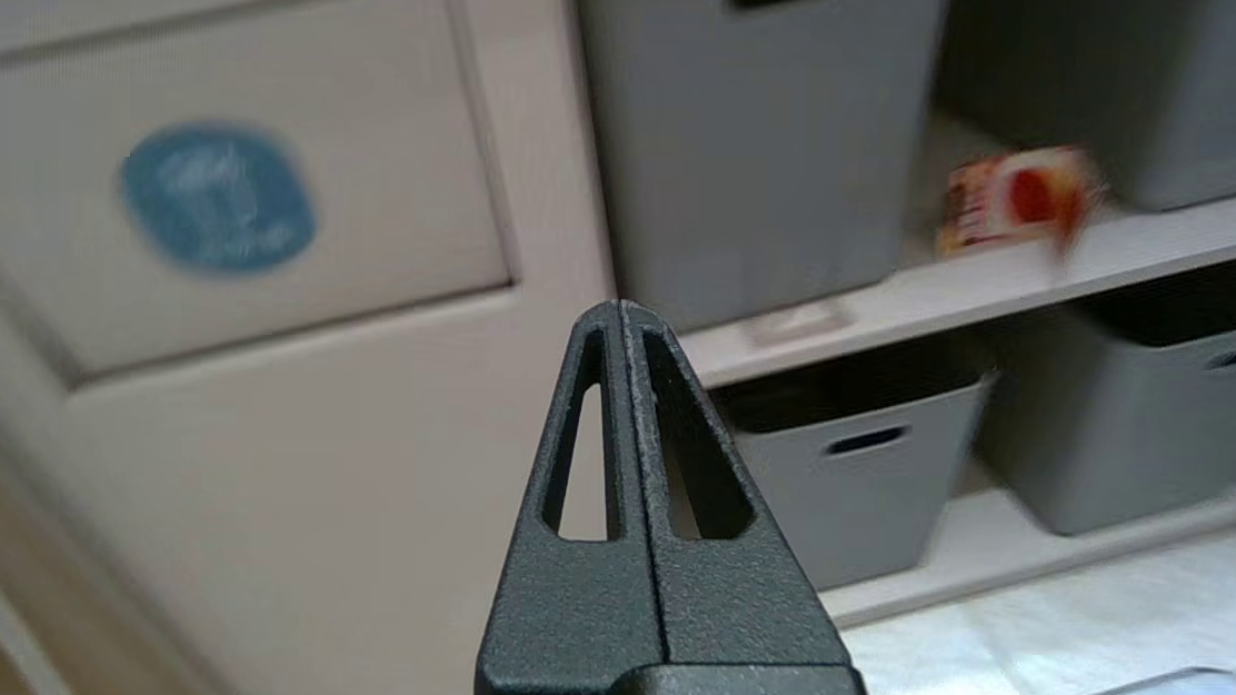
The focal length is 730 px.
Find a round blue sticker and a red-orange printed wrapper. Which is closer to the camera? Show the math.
Round blue sticker: pixel (213, 191), depth ≈ 40.8 cm
Red-orange printed wrapper: pixel (1024, 195), depth ≈ 61.4 cm
Compare the depths: 40.8 < 61.4
Closer: round blue sticker
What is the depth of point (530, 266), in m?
0.466
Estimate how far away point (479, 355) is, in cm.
50.0
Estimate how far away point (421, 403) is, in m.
0.514
